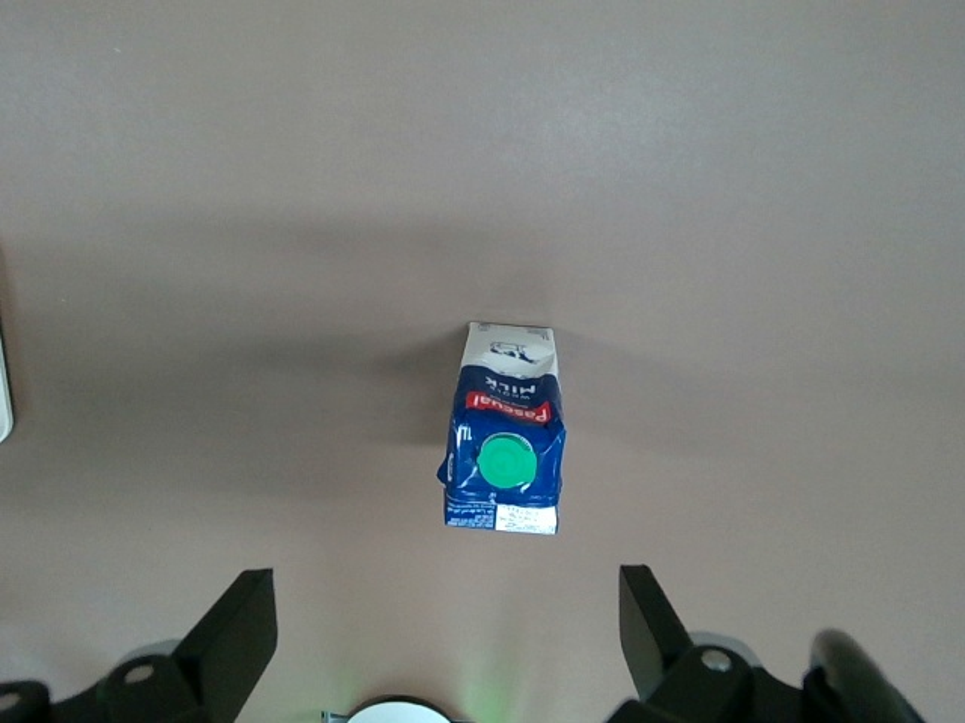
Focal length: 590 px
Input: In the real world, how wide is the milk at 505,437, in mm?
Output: 70 mm
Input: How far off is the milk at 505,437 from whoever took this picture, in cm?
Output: 34.7 cm
